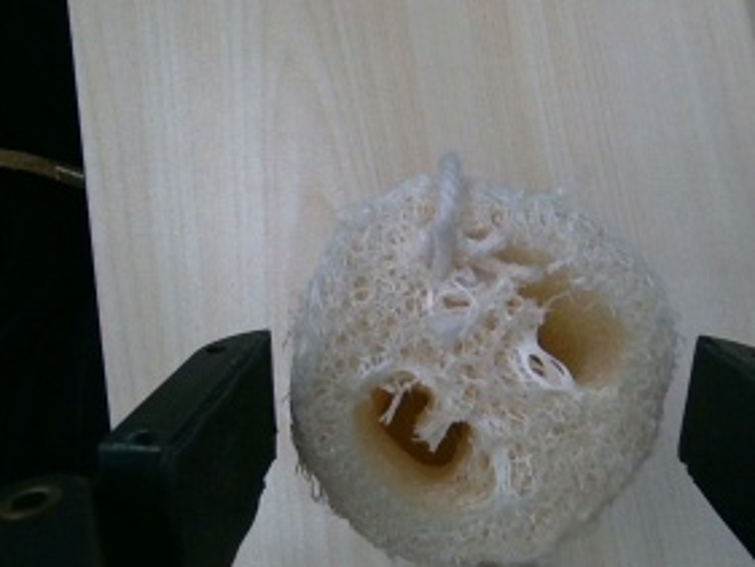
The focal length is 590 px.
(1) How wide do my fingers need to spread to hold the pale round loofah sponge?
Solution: approx. 5.9 centimeters
